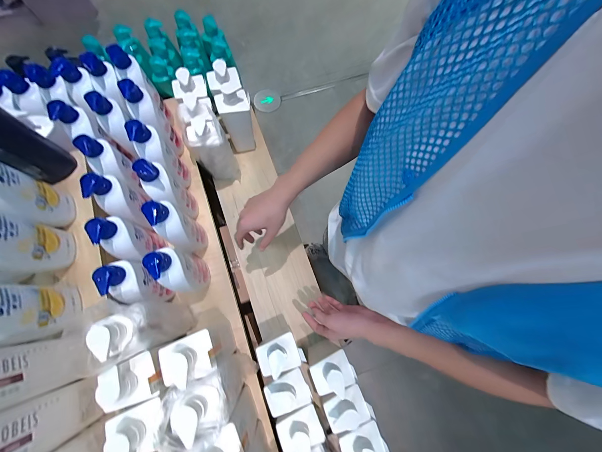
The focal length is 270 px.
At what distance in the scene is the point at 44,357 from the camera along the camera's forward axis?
1.249ft

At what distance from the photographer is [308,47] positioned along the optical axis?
2068mm

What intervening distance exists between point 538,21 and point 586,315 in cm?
19.5

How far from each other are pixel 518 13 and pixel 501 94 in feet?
0.155

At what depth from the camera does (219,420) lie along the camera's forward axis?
372 millimetres

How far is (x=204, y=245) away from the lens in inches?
25.46

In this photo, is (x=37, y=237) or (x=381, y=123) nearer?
(x=381, y=123)

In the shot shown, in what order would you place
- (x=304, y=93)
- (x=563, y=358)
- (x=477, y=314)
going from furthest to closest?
(x=304, y=93)
(x=477, y=314)
(x=563, y=358)

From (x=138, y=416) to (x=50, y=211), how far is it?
38.0 cm

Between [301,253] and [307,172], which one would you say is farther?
[301,253]

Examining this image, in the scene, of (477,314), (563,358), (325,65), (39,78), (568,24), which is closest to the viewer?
(568,24)

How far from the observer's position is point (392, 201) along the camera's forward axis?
30.1 cm

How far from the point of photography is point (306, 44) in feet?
6.808

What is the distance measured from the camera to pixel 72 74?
1.841 ft

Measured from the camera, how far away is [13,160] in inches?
18.28

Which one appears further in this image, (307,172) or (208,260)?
(208,260)

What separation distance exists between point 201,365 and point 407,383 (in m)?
1.351

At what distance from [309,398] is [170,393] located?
276mm

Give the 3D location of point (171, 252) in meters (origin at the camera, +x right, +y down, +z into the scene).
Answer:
(-0.238, 0.049, 0.491)

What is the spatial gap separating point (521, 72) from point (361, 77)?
1.971 meters

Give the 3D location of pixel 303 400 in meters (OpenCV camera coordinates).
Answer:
(0.004, 0.349, 0.535)

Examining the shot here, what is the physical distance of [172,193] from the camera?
1.802 feet

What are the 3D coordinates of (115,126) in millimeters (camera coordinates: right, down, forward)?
(-397, -213, 573)
